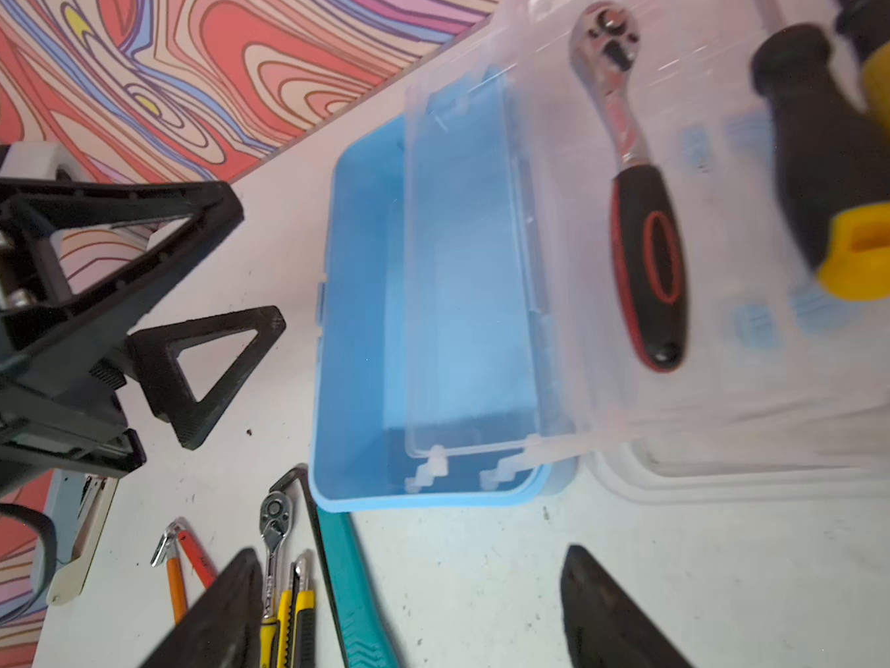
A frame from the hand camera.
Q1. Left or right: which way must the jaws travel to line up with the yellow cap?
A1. Should be right.

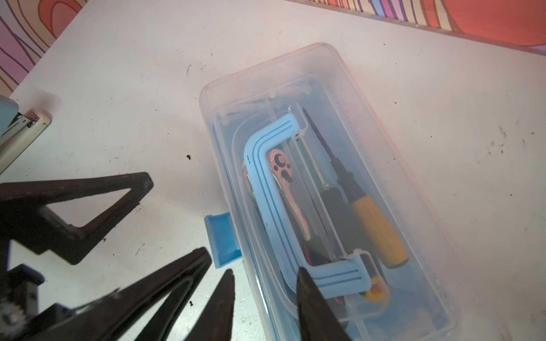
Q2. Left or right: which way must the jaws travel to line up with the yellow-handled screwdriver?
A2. Should be right.

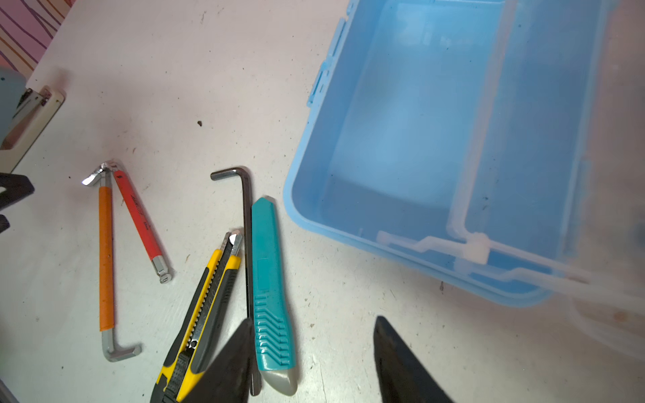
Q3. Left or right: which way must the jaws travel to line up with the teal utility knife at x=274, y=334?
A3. Should be left.

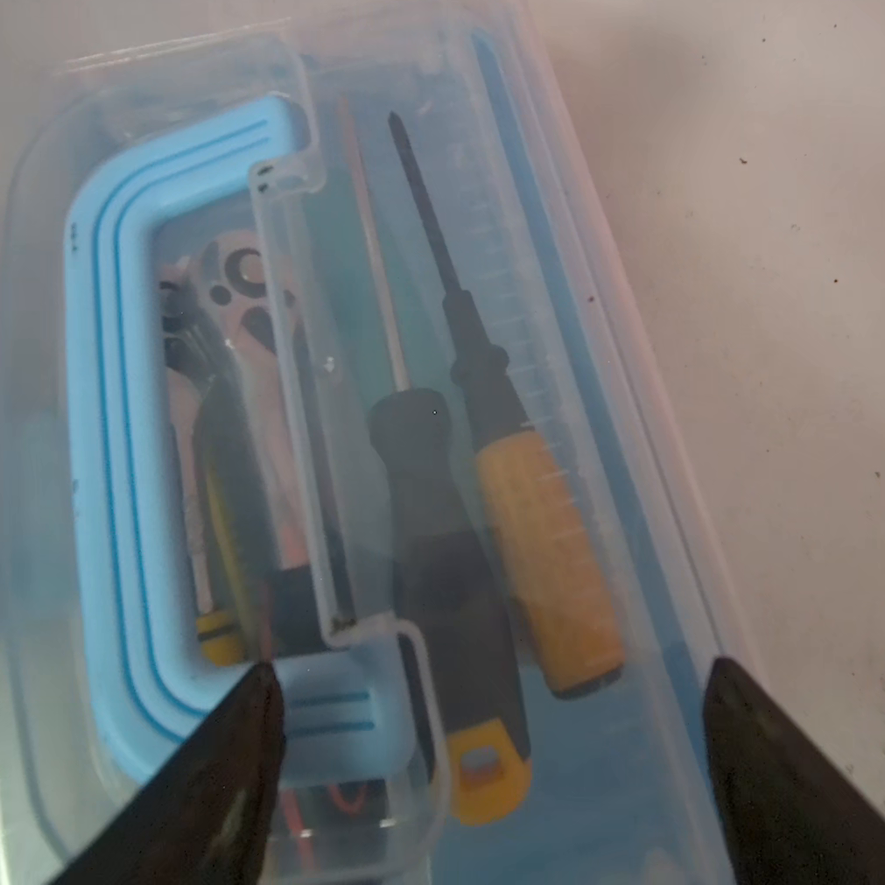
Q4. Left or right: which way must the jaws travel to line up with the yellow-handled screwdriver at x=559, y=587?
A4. Should be right.

